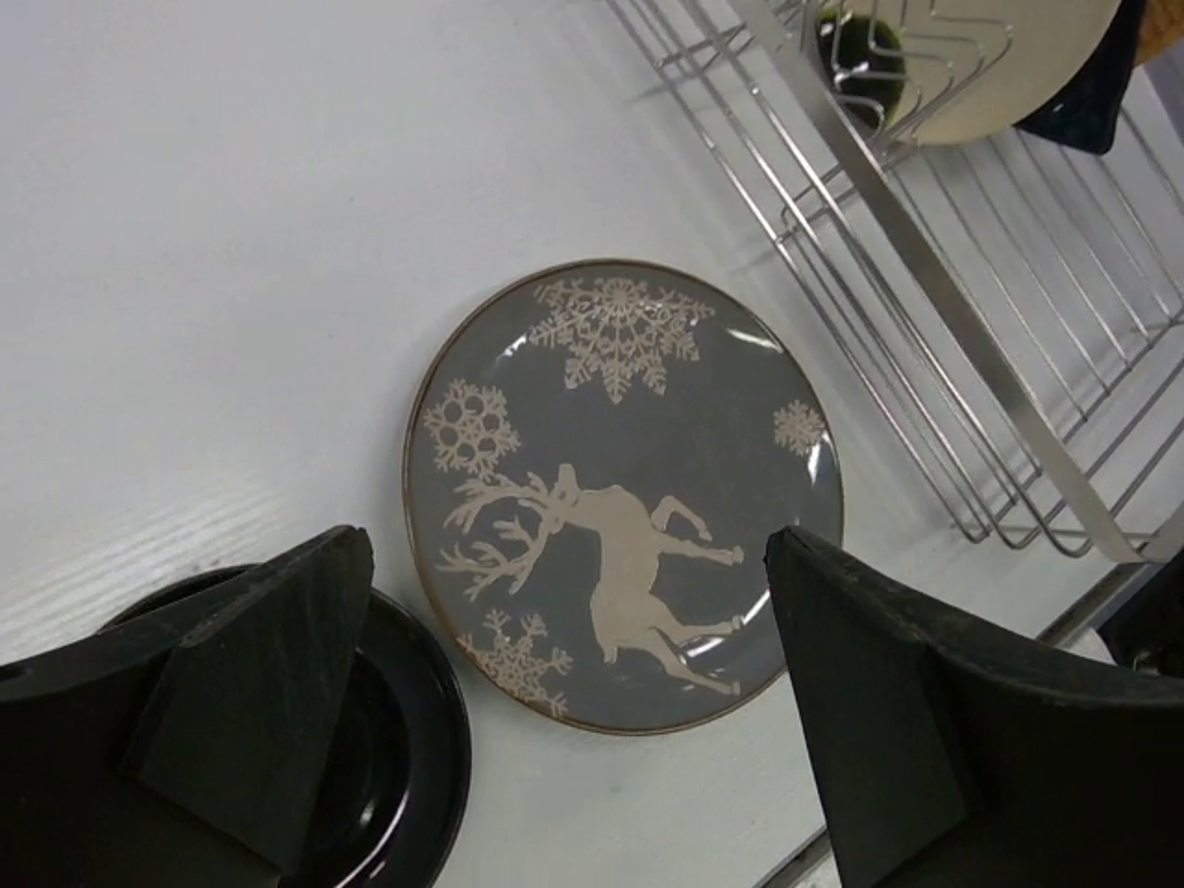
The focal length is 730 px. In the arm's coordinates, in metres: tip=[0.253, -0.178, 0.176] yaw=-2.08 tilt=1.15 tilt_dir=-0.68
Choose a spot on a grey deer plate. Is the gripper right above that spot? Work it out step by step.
Grey deer plate: at (615, 439)
Where the gripper would land: (453, 576)
Offset right in the picture ≈ 0.074 m
Offset up in the picture ≈ 0.064 m
Picture right, in the arm's axes = (cos(yaw), sin(yaw)) = (cos(-2.08), sin(-2.08)) = (-0.487, -0.873)
Picture up, in the arm's axes = (-sin(yaw), cos(yaw)) = (0.873, -0.487)
Move = offset right · picture right + offset up · picture up = 0.074 · (-0.487, -0.873) + 0.064 · (0.873, -0.487) = (0.020, -0.096) m
Goal = tip + move = (0.253, -0.178) + (0.020, -0.096) = (0.273, -0.274) m
Length of the move = √(0.020² + (-0.096)²) = 0.098 m
Lined up (within 0.02 m)? 0.098 ≥ 0.02, so no
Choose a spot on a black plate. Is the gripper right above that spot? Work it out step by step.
Black plate: at (393, 796)
Where the gripper would land: (453, 576)
Offset right in the picture ≈ -0.019 m
Offset up in the picture ≈ -0.083 m
Picture right, in the arm's axes = (cos(yaw), sin(yaw)) = (cos(-2.08), sin(-2.08)) = (-0.487, -0.873)
Picture up, in the arm's axes = (-sin(yaw), cos(yaw)) = (0.873, -0.487)
Move = offset right · picture right + offset up · picture up = -0.019 · (-0.487, -0.873) + (-0.083) · (0.873, -0.487) = (-0.063, 0.057) m
Goal = tip + move = (0.253, -0.178) + (-0.063, 0.057) = (0.190, -0.121) m
Length of the move = √((-0.063)² + 0.057²) = 0.085 m
Lined up (within 0.02 m)? 0.085 ≥ 0.02, so no
